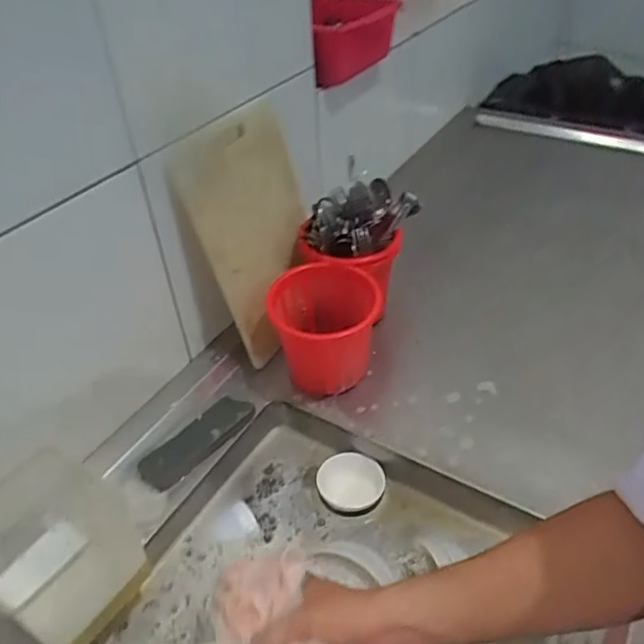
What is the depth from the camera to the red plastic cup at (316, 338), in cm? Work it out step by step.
Edge pixels: (320, 261), (320, 397)
True span across the view ≈ 20.6 cm
Span in pixels = 397 - 261 = 136 px
Focal length ≈ 570 px
Depth = focal length * true span / span in pixels = 570 * 20.6 / 136 = 86.3 cm
